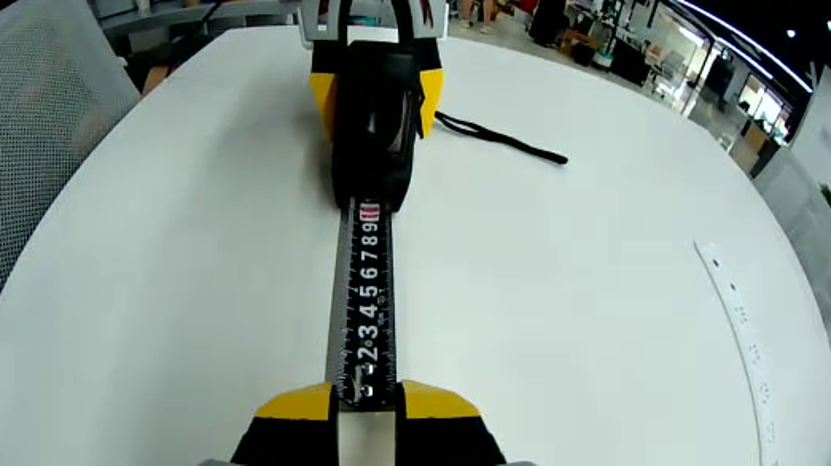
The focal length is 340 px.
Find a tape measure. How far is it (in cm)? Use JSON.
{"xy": [368, 374], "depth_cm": 12.6}
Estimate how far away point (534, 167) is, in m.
0.255
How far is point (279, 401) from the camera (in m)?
0.086
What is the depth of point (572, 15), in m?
3.306
